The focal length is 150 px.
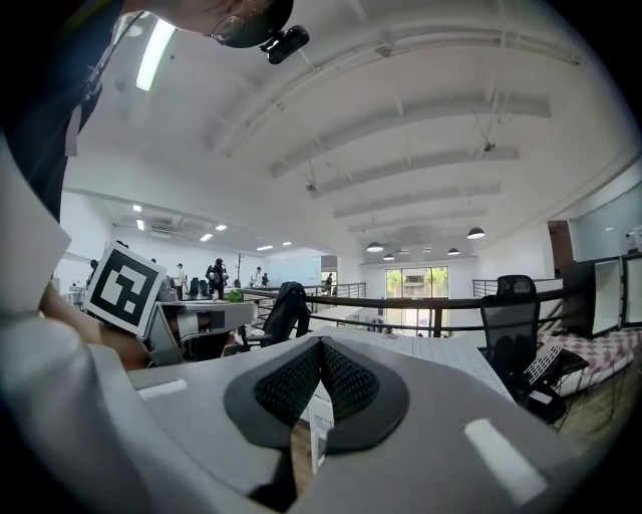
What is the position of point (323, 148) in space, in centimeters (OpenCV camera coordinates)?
(2.8, -203.2, 237.1)

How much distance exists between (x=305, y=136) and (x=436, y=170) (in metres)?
2.921

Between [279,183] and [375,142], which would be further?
[279,183]

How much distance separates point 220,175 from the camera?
7.382ft

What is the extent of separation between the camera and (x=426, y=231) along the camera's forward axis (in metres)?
4.921

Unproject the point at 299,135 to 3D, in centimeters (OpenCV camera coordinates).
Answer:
(-37.7, -209.9, 209.5)

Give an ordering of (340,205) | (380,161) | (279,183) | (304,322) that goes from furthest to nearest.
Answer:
(340,205), (279,183), (380,161), (304,322)

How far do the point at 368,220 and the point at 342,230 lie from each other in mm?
1012

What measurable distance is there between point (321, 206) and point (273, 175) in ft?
6.158

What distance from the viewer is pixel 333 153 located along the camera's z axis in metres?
2.565

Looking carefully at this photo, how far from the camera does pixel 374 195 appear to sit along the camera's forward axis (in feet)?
12.825

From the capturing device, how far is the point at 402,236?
18.296 ft

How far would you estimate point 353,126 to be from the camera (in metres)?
1.991

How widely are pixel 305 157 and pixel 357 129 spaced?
1078mm

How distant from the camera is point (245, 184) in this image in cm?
268.4

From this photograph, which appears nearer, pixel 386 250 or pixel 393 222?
pixel 393 222

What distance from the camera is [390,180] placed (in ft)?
10.635

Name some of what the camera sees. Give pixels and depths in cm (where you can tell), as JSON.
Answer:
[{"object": "white chair", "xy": [319, 434]}, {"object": "table", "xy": [441, 353], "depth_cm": 63.9}]
